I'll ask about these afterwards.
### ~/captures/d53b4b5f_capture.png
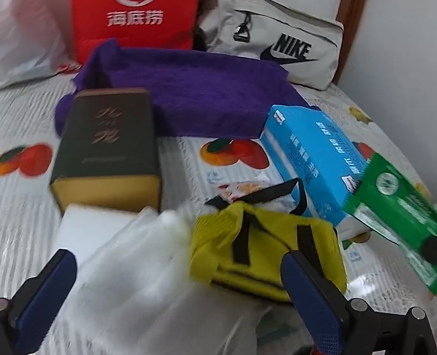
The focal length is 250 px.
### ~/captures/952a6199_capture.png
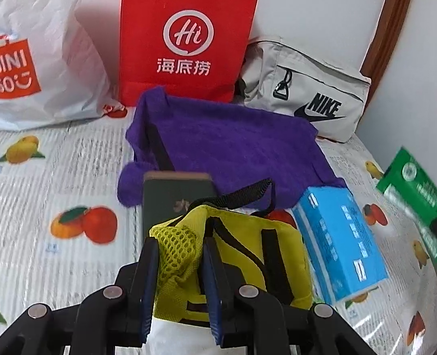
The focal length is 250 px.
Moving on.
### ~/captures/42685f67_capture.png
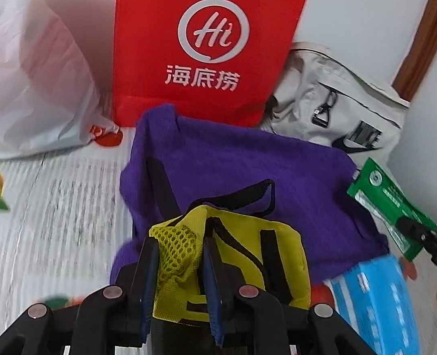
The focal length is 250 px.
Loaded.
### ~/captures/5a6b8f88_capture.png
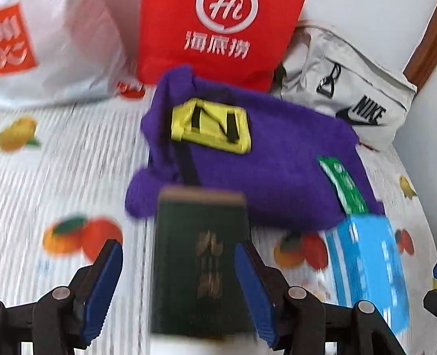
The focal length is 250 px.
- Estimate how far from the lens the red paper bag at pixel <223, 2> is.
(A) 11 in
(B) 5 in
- A
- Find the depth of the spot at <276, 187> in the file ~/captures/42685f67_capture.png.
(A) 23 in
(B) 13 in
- B
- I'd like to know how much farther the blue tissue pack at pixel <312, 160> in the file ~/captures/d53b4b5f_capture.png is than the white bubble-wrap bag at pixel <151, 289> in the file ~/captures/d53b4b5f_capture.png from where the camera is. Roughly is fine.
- 3 in
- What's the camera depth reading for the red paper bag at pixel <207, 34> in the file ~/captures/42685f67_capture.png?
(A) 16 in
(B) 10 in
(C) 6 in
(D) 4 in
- B
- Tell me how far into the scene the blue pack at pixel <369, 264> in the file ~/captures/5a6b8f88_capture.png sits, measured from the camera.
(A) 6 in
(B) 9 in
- B
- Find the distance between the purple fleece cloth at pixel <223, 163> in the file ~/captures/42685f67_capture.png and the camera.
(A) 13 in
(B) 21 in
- A
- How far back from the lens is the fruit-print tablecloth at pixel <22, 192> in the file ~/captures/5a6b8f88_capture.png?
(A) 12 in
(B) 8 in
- B
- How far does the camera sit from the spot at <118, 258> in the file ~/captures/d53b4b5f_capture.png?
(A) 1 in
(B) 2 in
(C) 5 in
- C
